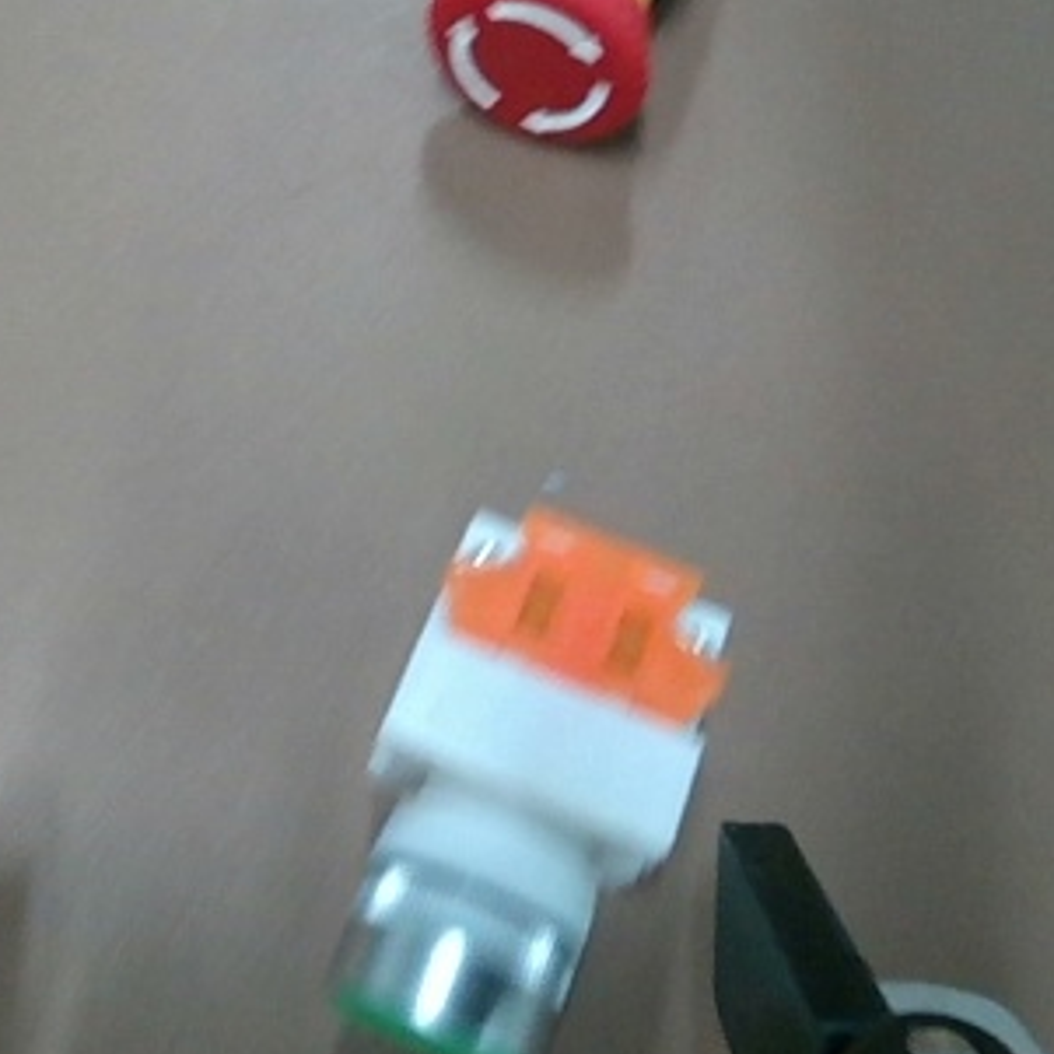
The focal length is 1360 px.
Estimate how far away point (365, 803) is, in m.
0.184
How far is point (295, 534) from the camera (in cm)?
20.3
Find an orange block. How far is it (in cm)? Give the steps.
Pixel: (586, 604)
Opposite edges: (475, 560), (715, 659)
Apparent size = sqrt((715 - 475)^2 + (659 - 560)^2) = 260 px
Real size ≈ 3.3 cm
Distance from the camera = focal length * real size / apparent size = 1360 * 3.3 / 260 = 17.3 cm
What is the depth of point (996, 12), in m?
0.268
